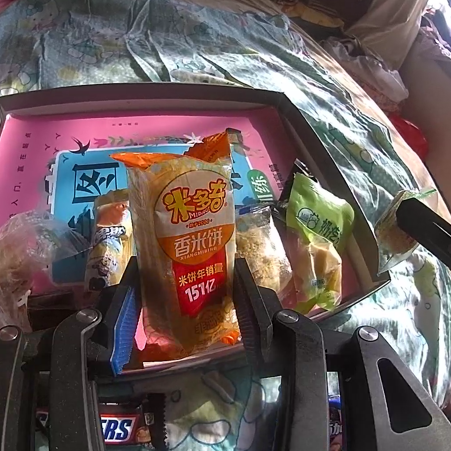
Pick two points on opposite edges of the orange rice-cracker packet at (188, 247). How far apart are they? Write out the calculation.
Physical size ≈ 3.9 cm
Edge pixels: (137, 256), (234, 239)
Apparent size = √((234 - 137)² + (256 - 239)²) = 98 px
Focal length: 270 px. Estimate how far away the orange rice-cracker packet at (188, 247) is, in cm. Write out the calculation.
Depth = focal length × physical size / apparent size = 270 × 3.9 / 98 = 10.7 cm
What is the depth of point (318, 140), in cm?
24.1
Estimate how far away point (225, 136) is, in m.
0.12
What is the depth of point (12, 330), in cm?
6.4
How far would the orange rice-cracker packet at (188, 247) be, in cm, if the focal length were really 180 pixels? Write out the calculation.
Depth = focal length × physical size / apparent size = 180 × 3.9 / 98 = 7.2 cm
